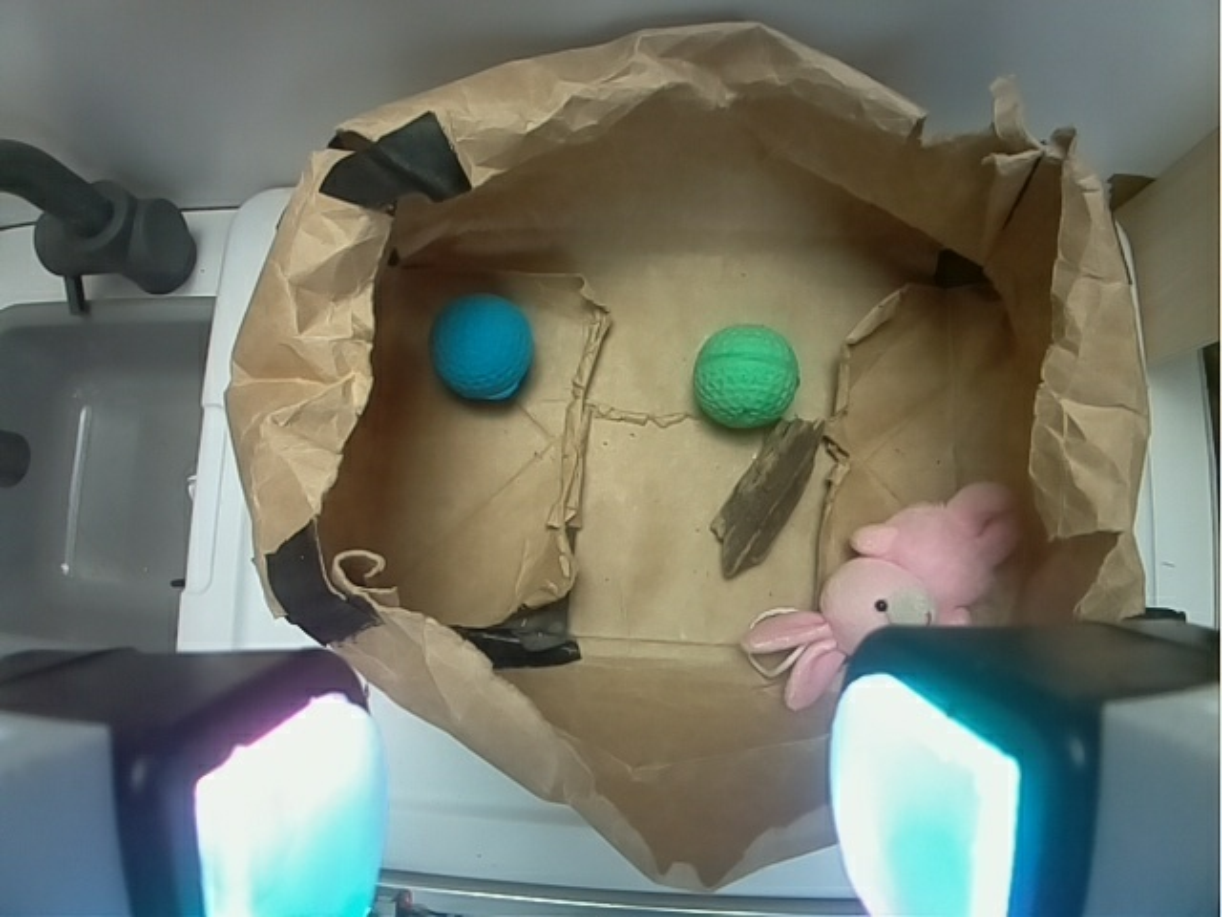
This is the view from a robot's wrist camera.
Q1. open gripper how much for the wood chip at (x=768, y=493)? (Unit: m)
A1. 0.024 m

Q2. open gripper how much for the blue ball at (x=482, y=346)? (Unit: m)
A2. 0.039 m

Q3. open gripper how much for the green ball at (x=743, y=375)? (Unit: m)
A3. 0.039 m

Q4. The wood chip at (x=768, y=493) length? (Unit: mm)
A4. 69 mm

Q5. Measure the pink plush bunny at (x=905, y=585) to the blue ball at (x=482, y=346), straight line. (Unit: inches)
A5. 7.1 in

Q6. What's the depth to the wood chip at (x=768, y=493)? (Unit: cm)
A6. 25.1 cm

